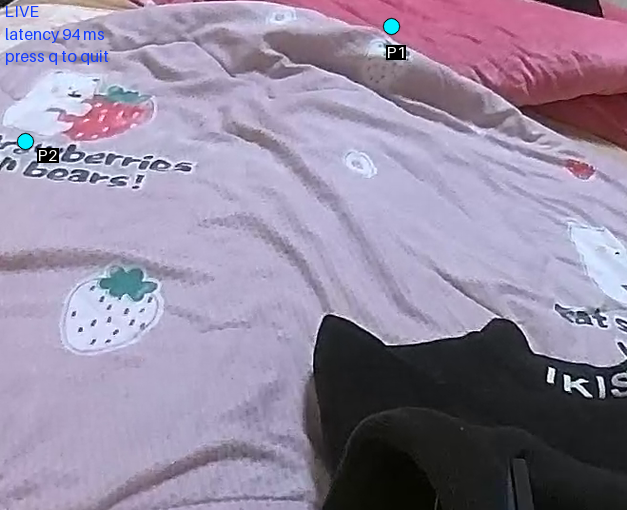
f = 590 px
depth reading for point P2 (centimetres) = 46.8
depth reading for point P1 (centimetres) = 79.2
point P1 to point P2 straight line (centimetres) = 52.9
